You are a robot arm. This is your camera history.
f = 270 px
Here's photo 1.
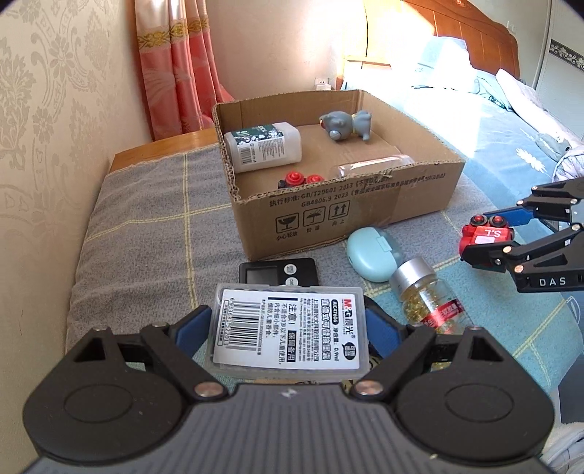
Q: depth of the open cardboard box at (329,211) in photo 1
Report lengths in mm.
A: approximately 234 mm
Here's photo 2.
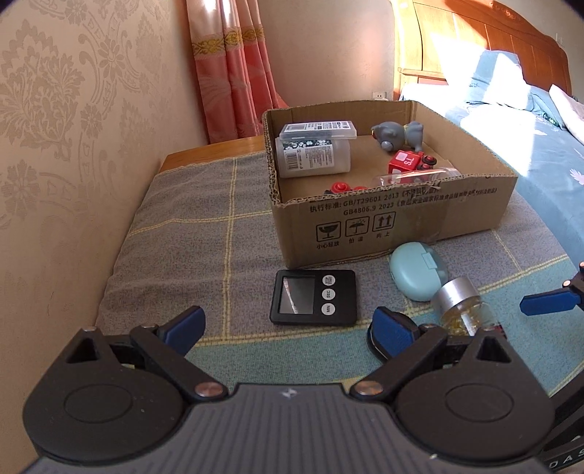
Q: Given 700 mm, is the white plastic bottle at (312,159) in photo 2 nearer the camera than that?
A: yes
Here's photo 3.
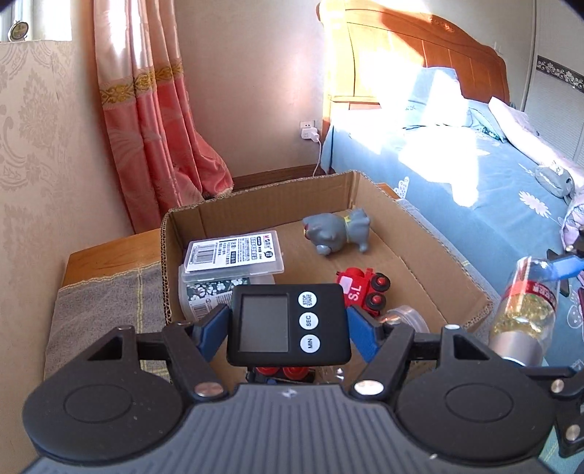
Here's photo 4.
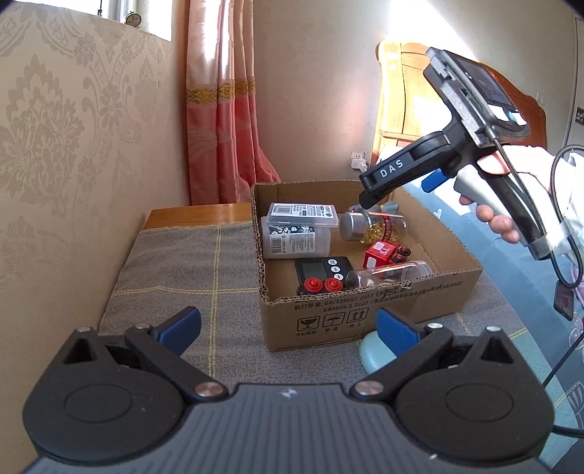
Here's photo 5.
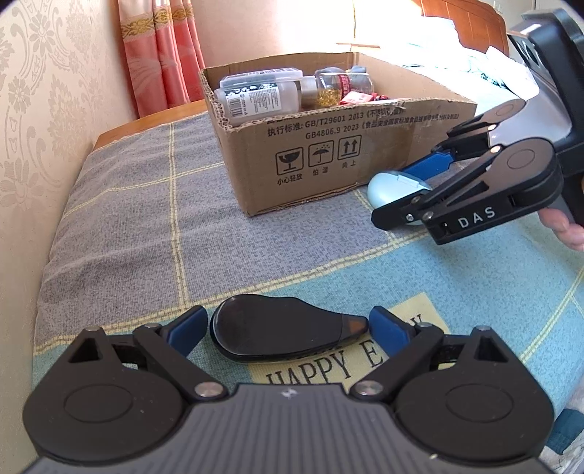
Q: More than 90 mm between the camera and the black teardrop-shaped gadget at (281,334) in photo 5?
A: yes
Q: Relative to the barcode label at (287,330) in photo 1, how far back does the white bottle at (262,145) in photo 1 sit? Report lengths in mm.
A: approximately 155 mm
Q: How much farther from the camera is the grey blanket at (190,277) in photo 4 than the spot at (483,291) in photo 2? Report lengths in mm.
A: 130 mm
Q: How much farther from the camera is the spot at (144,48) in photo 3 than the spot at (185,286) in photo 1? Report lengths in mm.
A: 243 mm
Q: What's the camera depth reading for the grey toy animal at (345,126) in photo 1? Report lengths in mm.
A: approximately 355 mm
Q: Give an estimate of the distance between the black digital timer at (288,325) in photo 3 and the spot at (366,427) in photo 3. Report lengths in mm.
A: approximately 94 mm
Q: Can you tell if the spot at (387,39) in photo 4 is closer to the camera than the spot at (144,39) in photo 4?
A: no
